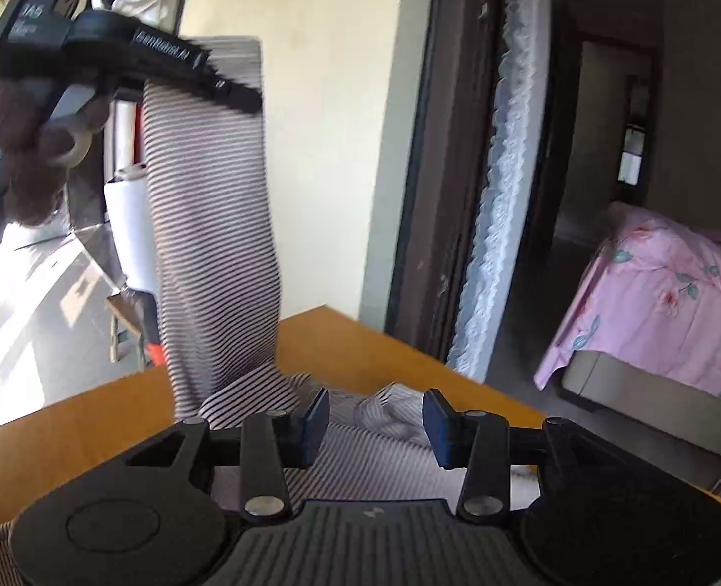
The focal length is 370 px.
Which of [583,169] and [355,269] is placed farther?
[583,169]

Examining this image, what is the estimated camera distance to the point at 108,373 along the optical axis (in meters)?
0.983

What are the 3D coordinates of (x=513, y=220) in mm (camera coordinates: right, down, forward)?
(319, -154, 724)

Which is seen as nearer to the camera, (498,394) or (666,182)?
(498,394)

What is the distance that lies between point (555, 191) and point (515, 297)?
145.7cm

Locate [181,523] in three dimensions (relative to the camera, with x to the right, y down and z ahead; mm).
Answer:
(-29, 36, 45)

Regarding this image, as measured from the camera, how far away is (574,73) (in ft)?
7.495

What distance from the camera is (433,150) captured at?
1.761 feet

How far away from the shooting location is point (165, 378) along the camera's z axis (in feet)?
1.039

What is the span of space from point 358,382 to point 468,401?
0.108 m

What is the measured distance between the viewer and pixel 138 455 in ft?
0.216

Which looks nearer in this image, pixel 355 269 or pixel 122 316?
pixel 355 269

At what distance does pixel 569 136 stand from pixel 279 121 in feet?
9.479

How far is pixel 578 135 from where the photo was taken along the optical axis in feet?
9.311

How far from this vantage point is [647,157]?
2.063 meters

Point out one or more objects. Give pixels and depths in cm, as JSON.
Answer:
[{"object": "white upright appliance", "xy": [130, 231], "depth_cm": 60.1}, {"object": "wooden table", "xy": [95, 416], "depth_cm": 25.0}, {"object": "black-and-white striped garment", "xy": [214, 231], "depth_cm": 19.7}]

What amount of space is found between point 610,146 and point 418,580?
396.6cm

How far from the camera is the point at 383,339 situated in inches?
16.86
